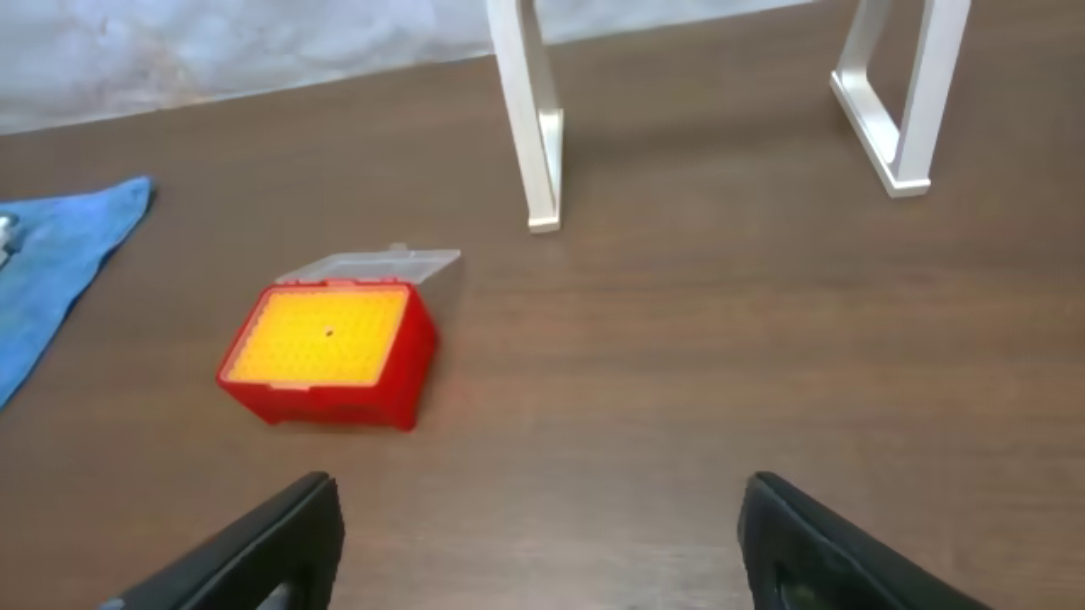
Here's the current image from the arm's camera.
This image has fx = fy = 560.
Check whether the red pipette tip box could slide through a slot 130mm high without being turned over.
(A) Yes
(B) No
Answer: (A)
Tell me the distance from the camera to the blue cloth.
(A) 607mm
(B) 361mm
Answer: (A)
